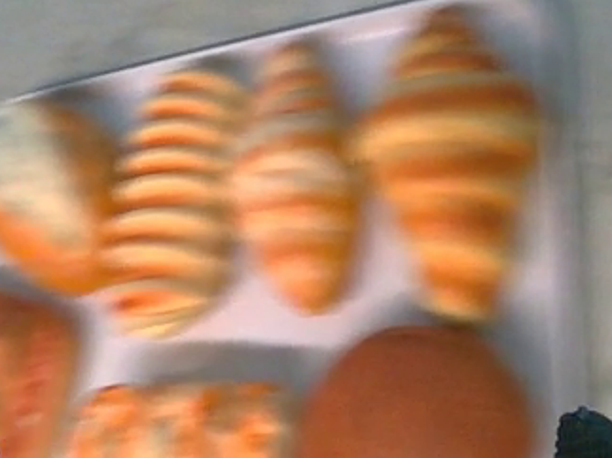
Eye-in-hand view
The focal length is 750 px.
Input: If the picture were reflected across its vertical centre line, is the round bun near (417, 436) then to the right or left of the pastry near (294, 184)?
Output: left
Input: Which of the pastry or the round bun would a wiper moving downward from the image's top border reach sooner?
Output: the pastry
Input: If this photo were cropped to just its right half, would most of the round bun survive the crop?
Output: yes
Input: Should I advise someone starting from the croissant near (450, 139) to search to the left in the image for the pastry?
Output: yes
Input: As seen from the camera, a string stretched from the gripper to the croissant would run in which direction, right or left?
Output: right
